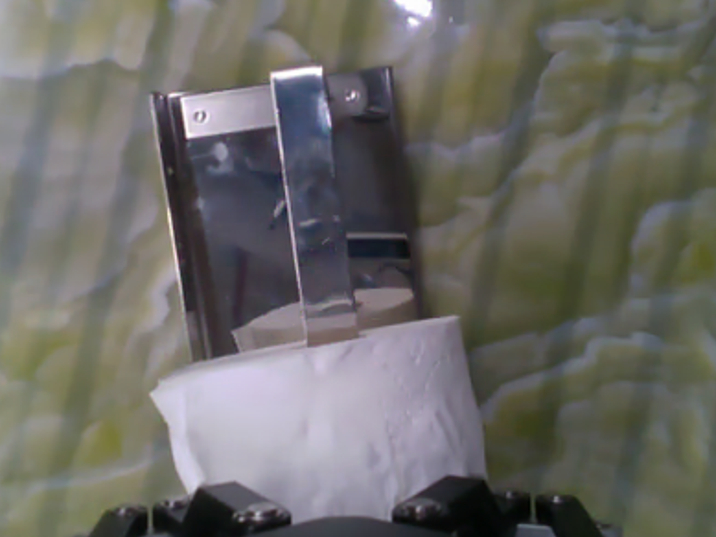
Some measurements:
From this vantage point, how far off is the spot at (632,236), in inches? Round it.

15

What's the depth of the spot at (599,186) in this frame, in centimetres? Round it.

37

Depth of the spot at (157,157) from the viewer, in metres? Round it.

0.36

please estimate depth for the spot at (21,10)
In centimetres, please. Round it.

35

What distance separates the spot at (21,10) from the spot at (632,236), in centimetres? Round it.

28

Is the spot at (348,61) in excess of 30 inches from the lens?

No.

